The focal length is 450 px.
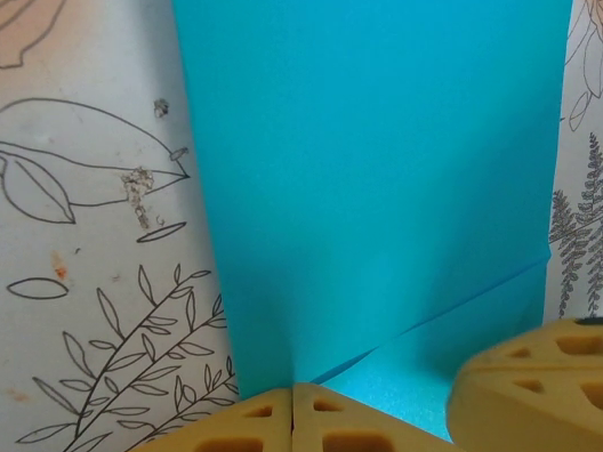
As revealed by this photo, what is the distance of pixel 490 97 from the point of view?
101mm

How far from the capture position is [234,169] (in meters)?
0.07

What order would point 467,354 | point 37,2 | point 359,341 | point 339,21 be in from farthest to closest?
1. point 467,354
2. point 359,341
3. point 339,21
4. point 37,2

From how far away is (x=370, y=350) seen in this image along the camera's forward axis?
10.2cm

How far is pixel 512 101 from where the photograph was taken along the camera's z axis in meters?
0.10

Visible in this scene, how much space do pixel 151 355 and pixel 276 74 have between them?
5.1cm

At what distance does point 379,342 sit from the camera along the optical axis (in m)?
0.10

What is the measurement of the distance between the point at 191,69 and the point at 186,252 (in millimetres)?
28

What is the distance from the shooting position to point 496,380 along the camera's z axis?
0.09 meters

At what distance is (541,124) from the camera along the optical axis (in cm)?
11.4

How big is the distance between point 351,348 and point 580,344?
5.5 centimetres

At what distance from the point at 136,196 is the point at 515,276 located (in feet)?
0.34

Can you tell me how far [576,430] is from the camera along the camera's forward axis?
0.255 feet

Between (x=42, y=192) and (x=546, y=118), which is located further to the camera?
(x=546, y=118)

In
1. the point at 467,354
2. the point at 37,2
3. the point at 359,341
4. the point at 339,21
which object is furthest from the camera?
the point at 467,354

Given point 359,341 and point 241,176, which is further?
point 359,341

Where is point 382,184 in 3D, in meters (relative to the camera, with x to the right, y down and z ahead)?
(0.016, -0.008, 0.090)

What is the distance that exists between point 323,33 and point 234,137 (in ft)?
0.08

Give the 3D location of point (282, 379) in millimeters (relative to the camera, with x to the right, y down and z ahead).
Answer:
(-4, 31, 89)

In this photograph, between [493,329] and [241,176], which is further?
[493,329]

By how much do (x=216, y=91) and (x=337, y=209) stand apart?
0.104 feet

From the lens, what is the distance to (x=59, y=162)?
0.195ft

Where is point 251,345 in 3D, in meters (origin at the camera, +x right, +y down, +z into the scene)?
(-0.009, 0.022, 0.083)
